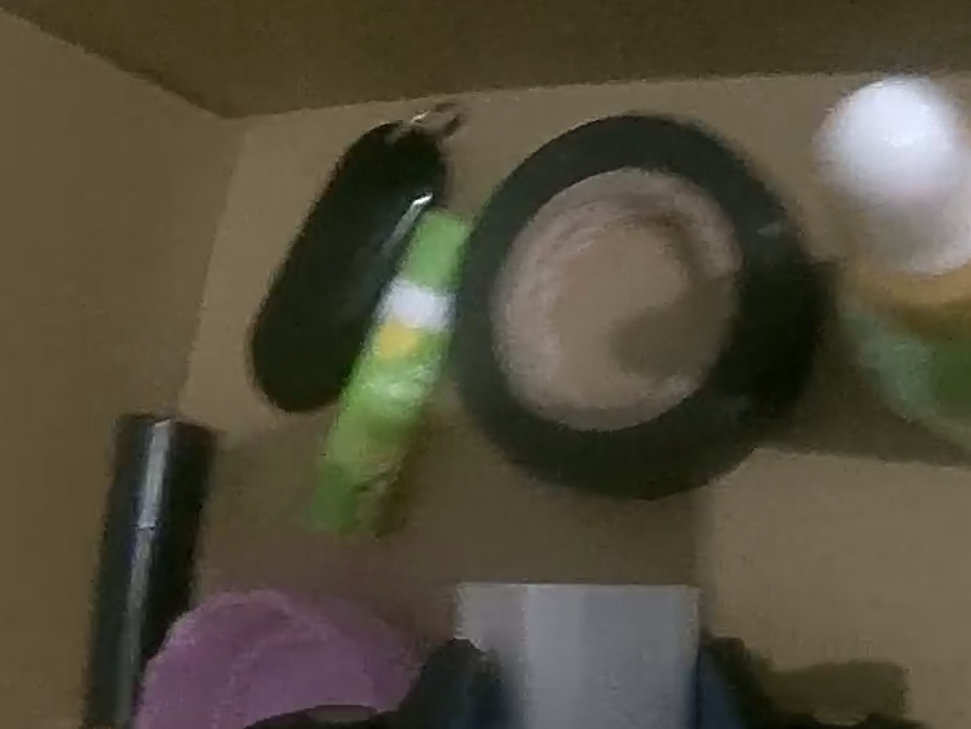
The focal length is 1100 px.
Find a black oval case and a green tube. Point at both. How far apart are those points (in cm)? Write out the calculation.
Black oval case: pixel (342, 269), depth ≈ 22.8 cm
Green tube: pixel (393, 388), depth ≈ 22.0 cm
Gap in the image plane ≈ 2.8 cm
Depth gap = 22.8 - 22.0 = 0.8 cm
Straight-line distance = √(gap in the image plane² + depth gap²) = √(2.8² + 0.8²) = 2.9 cm
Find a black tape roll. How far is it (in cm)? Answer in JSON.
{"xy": [645, 329], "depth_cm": 19.5}
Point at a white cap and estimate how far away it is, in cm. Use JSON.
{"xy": [905, 156], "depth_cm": 9.8}
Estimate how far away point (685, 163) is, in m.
0.196
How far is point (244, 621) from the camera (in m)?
0.223
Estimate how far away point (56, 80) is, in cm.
22.2
